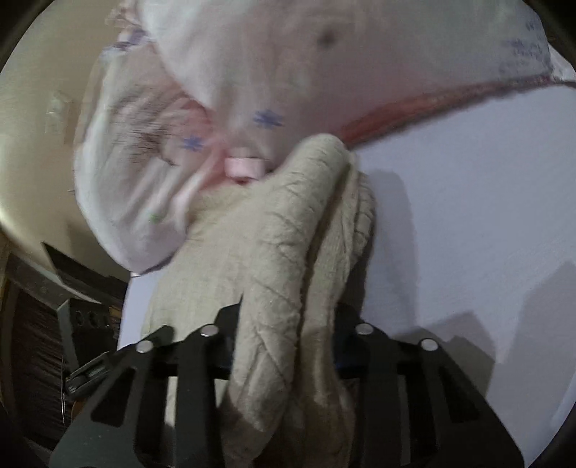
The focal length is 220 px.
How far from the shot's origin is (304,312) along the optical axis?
0.292 feet

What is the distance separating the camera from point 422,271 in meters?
0.112

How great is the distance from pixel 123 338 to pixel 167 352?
616mm

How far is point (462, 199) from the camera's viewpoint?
109 mm

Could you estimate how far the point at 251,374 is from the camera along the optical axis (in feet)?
0.210

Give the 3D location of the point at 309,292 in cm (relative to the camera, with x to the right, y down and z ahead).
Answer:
(1.0, 2.4, 9.5)

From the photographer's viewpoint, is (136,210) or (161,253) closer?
(136,210)

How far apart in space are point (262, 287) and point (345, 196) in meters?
0.075

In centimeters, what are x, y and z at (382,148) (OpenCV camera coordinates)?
(8.4, -7.8, 17.3)

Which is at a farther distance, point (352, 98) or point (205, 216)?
point (205, 216)

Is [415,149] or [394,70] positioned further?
[415,149]

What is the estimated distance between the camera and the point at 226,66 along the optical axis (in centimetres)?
13.4

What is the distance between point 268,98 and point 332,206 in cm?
11.0

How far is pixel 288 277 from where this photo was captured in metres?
0.088

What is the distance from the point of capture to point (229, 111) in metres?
0.175

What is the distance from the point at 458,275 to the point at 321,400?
0.096m

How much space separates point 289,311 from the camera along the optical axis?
82mm

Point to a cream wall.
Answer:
(36, 144)
